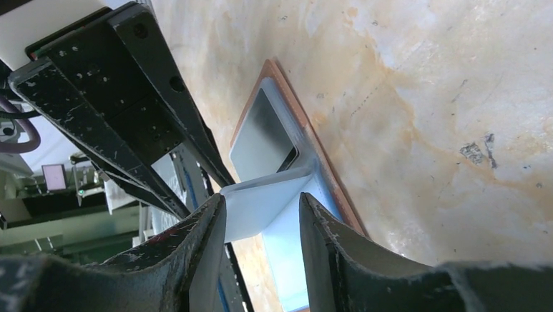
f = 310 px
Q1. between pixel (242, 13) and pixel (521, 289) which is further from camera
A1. pixel (242, 13)

